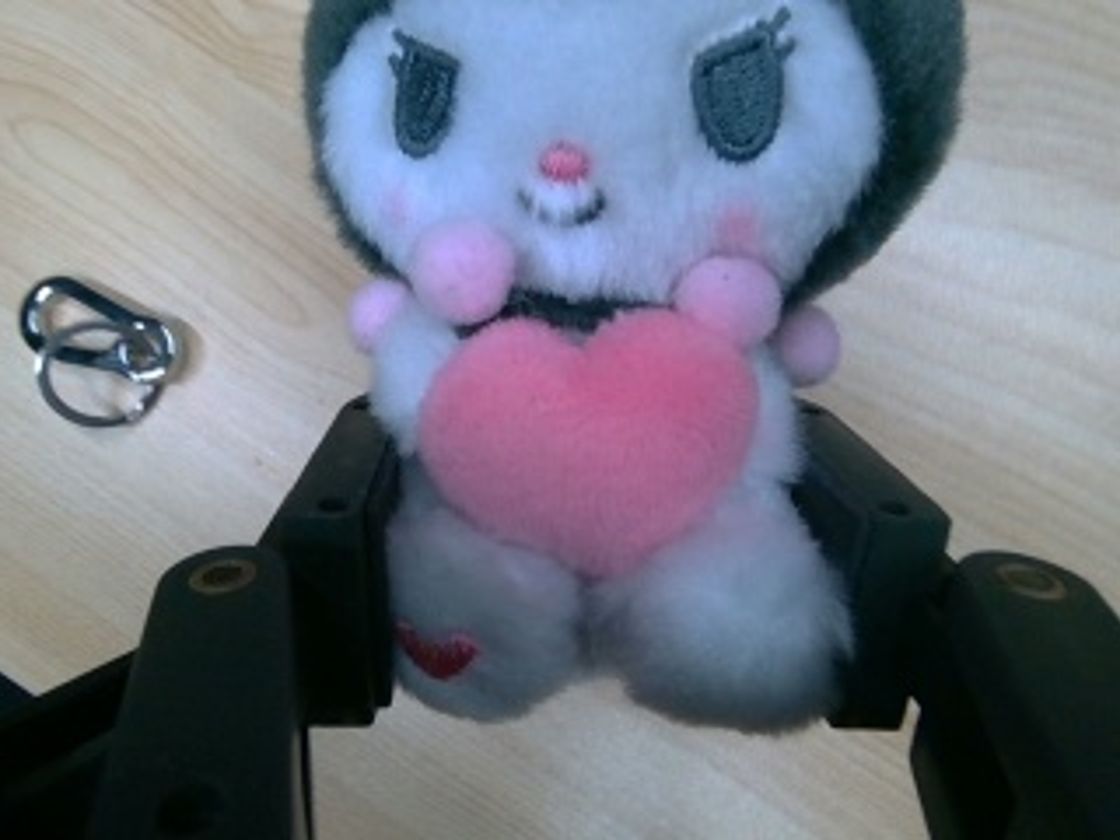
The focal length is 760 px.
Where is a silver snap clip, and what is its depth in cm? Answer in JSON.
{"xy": [117, 341], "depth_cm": 20.5}
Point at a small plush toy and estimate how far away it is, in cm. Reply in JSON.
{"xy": [617, 169], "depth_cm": 7.7}
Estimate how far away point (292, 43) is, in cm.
20.5
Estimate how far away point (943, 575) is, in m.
0.074
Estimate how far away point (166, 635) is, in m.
0.063
